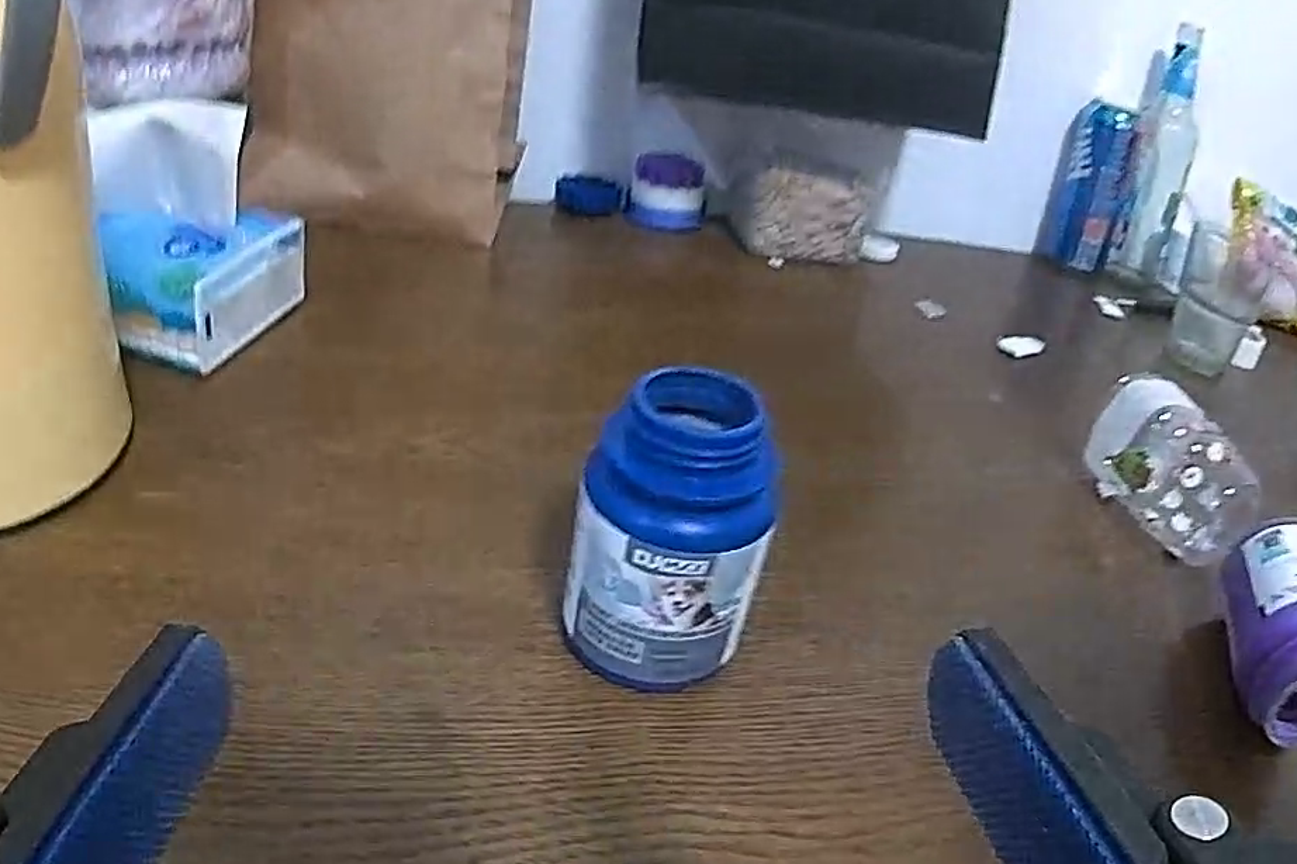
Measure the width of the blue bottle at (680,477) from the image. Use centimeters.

The blue bottle at (680,477): about 5.8 cm.

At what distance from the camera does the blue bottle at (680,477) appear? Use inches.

Somewhere near 9.6 in.

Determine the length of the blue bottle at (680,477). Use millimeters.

close to 107 mm

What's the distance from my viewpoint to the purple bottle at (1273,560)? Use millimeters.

It's 265 mm away.

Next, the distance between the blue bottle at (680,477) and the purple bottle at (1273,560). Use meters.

Around 0.261 m.

